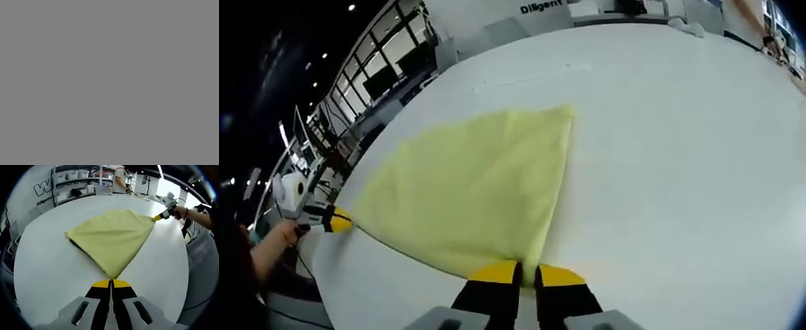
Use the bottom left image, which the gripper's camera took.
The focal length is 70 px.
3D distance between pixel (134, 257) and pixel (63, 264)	171 millimetres.
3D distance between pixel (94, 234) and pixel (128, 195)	1263 millimetres.
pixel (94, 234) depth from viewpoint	211 millimetres.
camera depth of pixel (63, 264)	143 millimetres.
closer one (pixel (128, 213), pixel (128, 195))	Pixel (128, 213).
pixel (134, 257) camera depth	167 millimetres.
